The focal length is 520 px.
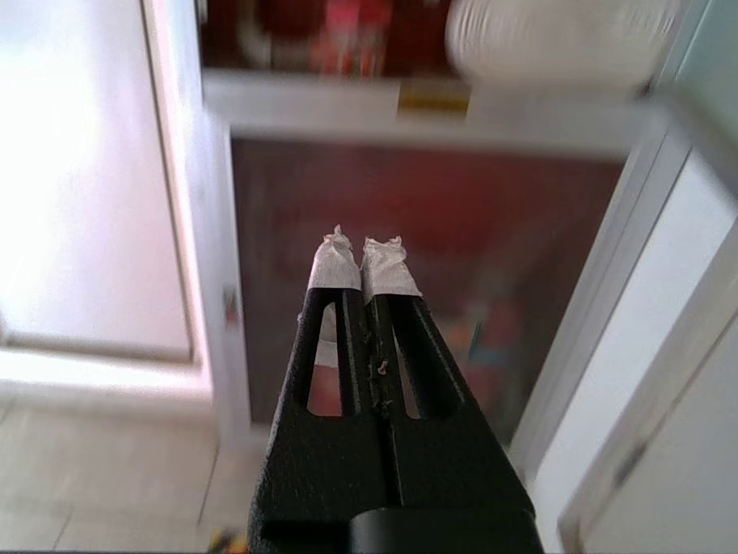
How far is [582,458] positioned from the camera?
3.222 feet

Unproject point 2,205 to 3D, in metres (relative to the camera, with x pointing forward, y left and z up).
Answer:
(1.061, 0.792, 0.154)

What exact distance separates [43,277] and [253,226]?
67.8 cm

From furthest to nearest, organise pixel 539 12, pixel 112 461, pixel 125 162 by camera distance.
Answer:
pixel 112 461
pixel 125 162
pixel 539 12

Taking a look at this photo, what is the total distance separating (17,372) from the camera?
1332 mm

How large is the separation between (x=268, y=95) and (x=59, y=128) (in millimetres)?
528

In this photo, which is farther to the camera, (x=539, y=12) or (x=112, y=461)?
(x=112, y=461)

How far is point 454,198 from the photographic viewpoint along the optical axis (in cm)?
80.3

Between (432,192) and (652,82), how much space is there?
1.025 feet

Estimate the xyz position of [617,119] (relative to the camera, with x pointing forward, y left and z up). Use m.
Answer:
(0.728, -0.325, 0.208)

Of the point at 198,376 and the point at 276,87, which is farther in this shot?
the point at 198,376

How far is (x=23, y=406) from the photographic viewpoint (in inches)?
53.37

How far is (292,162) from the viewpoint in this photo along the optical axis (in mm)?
770

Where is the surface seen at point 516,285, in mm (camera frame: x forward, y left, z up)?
(898, -240, -15)

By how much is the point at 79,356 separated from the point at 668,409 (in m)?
1.281

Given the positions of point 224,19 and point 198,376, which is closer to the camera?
point 224,19

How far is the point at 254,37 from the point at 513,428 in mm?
882

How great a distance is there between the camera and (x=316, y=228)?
2.758 ft

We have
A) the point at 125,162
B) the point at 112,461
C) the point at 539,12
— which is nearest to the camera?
the point at 539,12

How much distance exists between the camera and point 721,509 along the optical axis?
0.685 m

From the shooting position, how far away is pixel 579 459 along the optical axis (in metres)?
0.996

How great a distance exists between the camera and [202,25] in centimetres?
68.1

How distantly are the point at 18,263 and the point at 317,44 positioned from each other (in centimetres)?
89.8
